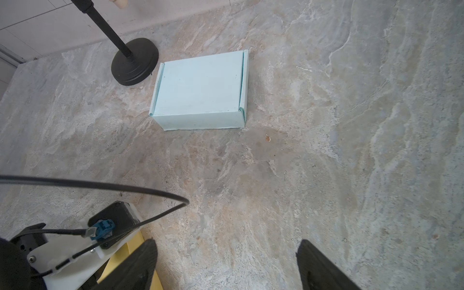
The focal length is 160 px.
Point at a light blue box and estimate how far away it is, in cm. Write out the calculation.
Position in the image: (199, 99)
Opposite edges: (197, 57), (200, 128)
Size in the image = √((200 - 197)² + (128 - 57)²) = 71 px
True size ≈ 11.3 cm
Distance = focal length × true size / size in the image = 160 × 11.3 / 71 = 25.5 cm
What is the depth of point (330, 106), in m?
0.239
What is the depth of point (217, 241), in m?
0.224
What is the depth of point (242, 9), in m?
0.347
